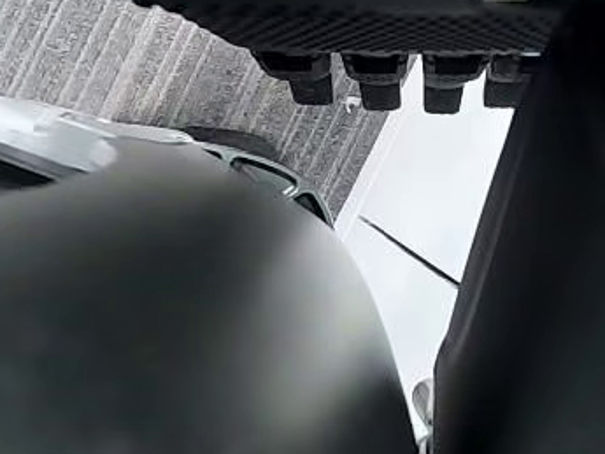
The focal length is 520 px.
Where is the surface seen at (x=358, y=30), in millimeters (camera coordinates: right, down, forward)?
(8, -27, 71)

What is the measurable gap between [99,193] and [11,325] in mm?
32

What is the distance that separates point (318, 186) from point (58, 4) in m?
0.34

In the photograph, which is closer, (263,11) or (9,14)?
(263,11)

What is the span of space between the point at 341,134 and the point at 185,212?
55.2cm

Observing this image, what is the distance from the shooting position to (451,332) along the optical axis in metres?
0.07

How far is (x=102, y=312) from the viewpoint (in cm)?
11.3

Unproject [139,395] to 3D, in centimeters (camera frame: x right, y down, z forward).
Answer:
(-1.8, 2.0, 6.8)

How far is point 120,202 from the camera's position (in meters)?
0.14

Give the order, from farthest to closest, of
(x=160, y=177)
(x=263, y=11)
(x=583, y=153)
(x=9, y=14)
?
(x=9, y=14), (x=160, y=177), (x=263, y=11), (x=583, y=153)

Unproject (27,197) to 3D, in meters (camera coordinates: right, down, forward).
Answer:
(-0.065, -0.008, 0.143)

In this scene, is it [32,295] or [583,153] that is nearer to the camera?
[583,153]

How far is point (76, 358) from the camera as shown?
105 millimetres

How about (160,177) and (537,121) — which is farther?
(160,177)

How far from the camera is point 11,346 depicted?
0.344 ft

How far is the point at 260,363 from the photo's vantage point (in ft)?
0.25

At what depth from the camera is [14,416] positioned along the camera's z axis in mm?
95

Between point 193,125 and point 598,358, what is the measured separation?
628 millimetres

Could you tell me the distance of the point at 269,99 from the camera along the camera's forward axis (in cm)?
63.8

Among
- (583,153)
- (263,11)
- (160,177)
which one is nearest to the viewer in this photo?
(583,153)

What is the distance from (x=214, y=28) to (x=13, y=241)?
2.91 inches

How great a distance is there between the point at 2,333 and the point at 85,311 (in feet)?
0.04

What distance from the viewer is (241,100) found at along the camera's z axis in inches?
25.10
